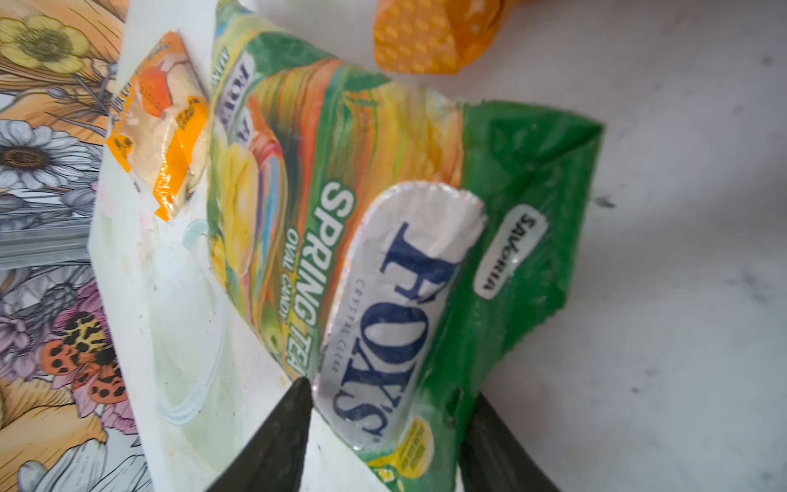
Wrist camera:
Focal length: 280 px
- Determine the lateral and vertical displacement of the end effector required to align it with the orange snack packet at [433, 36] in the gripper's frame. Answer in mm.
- right by 14 millimetres, up by 99 millimetres
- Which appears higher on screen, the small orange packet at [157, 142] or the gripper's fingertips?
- the small orange packet at [157, 142]
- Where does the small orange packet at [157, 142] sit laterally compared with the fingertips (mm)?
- left by 143 millimetres
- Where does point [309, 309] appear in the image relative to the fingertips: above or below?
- above
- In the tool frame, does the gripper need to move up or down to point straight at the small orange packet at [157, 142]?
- up
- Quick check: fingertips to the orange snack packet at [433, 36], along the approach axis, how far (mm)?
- ~23 millimetres
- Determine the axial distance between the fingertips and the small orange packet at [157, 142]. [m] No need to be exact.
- ~0.12 metres
